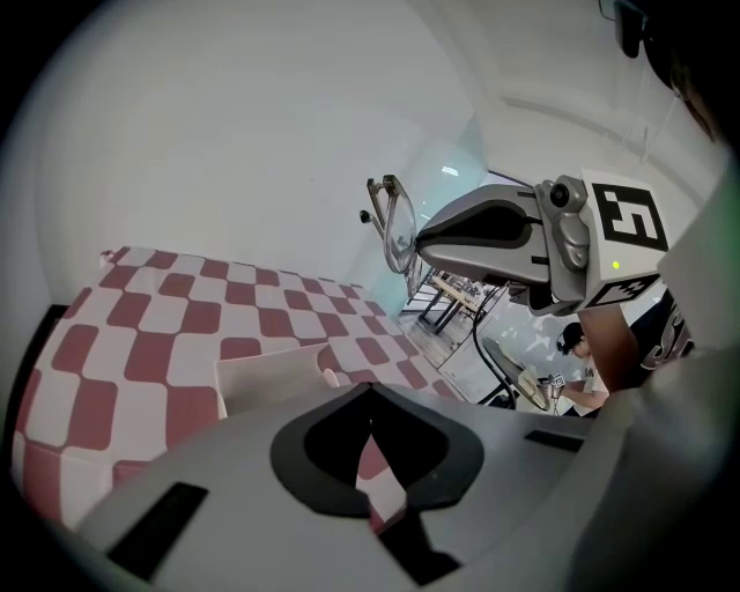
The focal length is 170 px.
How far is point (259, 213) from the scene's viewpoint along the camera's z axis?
81.2 cm

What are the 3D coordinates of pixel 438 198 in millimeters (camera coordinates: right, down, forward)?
(680, -949, 1492)

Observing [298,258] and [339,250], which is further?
[339,250]

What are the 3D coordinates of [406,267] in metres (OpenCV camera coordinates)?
(0.030, -0.023, 0.136)

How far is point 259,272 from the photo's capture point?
44.2cm

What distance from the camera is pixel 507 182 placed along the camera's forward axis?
1.569 metres

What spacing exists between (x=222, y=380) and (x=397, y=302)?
2.022 m

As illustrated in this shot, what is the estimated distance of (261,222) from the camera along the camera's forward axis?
2.792 feet

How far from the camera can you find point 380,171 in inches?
41.51

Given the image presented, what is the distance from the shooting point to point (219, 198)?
0.636 m

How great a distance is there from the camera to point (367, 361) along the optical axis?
0.373 meters

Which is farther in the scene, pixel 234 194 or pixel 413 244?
pixel 234 194

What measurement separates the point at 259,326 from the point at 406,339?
0.420 m

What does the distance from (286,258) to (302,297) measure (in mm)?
768

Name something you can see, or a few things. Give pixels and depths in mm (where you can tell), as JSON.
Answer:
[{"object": "case", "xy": [273, 376], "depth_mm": 210}, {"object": "glasses", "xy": [393, 220]}]

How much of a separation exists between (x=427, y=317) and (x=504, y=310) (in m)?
1.606

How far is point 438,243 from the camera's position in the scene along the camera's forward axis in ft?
0.416

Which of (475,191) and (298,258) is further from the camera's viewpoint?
(298,258)
